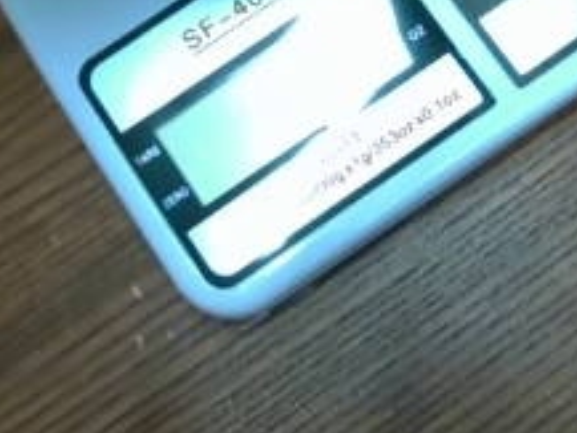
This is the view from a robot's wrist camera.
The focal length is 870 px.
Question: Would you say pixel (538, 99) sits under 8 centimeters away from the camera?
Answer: No.

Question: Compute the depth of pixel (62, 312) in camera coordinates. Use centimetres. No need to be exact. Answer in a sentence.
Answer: The photo places pixel (62, 312) at a depth of 19 centimeters.

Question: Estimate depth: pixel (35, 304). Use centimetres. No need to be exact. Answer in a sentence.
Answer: Pixel (35, 304) appears at a camera distance of 20 centimeters.

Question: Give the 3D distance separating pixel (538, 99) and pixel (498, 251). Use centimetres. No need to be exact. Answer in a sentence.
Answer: The distance of pixel (538, 99) from pixel (498, 251) is about 3 centimeters.

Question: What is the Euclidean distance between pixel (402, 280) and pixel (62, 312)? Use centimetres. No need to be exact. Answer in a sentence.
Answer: Between pixel (402, 280) and pixel (62, 312), the distance is 7 centimeters.

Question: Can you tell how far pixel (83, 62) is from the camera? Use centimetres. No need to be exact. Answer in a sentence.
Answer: Pixel (83, 62) is at a depth of 18 centimeters.

